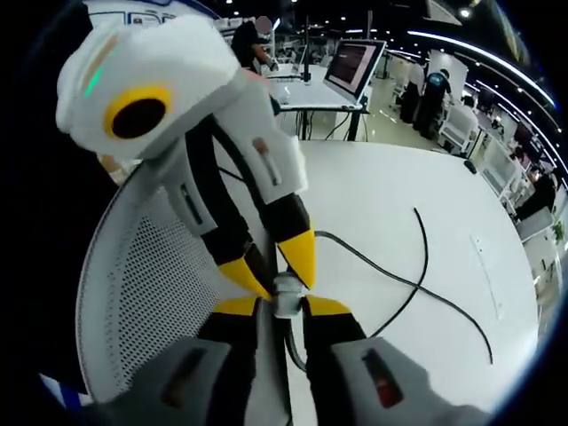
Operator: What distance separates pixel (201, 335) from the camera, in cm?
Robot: approximately 6.5 centimeters
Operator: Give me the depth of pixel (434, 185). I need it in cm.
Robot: approximately 47.3 centimeters
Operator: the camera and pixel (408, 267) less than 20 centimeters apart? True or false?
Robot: false
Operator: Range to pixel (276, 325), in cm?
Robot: approximately 25.5 centimeters
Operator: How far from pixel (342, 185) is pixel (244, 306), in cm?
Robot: approximately 41.3 centimeters
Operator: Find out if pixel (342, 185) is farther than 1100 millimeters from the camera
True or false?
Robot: false
